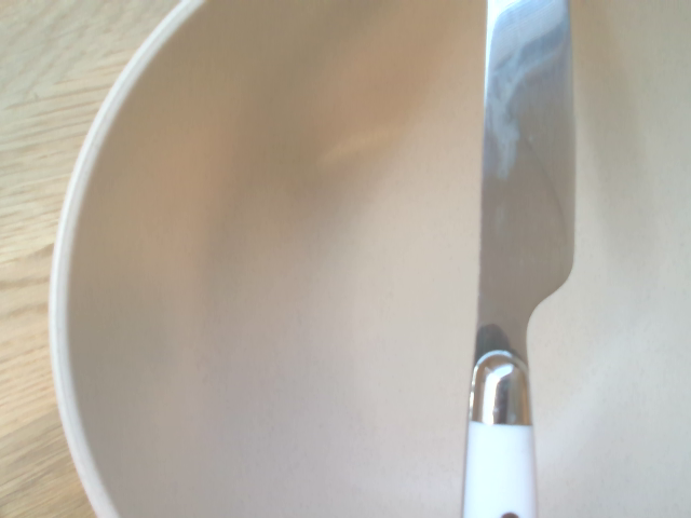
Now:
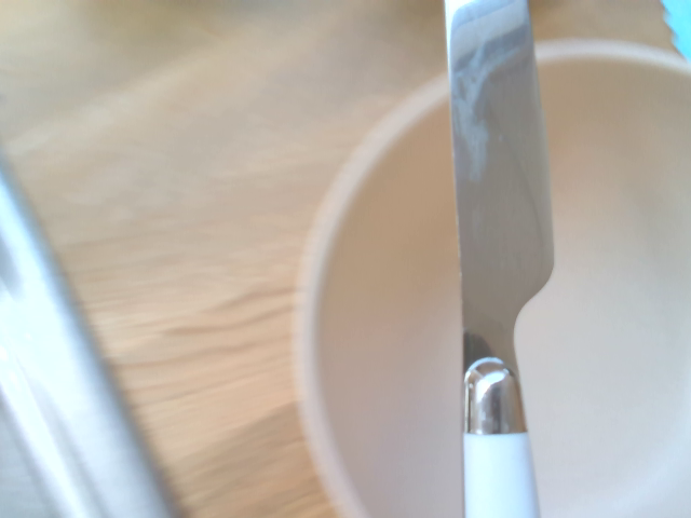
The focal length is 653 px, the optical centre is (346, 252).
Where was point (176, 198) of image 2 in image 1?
out of view
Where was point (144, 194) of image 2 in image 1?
out of view
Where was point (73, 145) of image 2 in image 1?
out of view
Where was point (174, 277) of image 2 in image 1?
out of view
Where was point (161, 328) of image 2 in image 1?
out of view
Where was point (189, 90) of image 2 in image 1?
out of view
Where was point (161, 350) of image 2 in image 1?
out of view
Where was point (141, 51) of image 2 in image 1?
out of view
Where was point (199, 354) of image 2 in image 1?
out of view
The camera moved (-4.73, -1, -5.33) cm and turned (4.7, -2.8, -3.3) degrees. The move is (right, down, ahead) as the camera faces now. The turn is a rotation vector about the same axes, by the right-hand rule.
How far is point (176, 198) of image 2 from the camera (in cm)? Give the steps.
Same point in image 1: out of view, so can't triangulate
Depth ~ 28.6 cm
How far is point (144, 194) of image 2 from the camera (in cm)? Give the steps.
Same point in image 1: out of view, so can't triangulate
Depth ~ 28.6 cm
